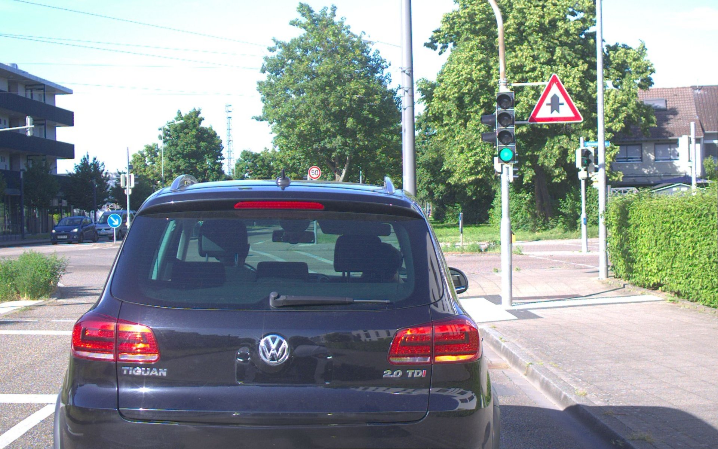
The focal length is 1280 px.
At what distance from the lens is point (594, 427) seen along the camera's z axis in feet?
29.9

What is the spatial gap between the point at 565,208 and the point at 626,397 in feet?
144

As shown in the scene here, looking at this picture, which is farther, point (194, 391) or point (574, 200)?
point (574, 200)

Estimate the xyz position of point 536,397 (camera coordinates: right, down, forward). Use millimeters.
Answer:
(1531, 1496, 10899)

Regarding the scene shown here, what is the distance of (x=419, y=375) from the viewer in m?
4.87

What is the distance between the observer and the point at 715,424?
8566mm

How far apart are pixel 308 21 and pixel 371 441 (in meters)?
66.2

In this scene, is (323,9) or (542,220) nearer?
(542,220)

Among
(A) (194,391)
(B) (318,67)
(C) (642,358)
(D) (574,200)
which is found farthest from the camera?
(B) (318,67)

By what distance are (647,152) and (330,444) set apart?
68521 mm

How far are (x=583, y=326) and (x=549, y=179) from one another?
36609 mm

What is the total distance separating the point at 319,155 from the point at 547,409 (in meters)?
59.1

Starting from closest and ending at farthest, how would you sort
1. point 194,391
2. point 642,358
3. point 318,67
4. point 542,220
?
point 194,391, point 642,358, point 542,220, point 318,67

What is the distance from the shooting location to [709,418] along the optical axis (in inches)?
343

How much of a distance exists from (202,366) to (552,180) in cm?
4788

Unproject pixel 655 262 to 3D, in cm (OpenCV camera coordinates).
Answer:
(486, 69, 2082)

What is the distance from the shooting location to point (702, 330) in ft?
48.2

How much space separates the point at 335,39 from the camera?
67.2 meters

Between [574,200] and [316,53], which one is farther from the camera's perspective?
[316,53]

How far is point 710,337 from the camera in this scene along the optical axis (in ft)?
45.6

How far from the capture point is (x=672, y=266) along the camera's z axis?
19831 millimetres

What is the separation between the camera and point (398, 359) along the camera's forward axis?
4754 millimetres

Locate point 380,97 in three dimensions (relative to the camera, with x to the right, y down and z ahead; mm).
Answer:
(1262, -6325, 66690)
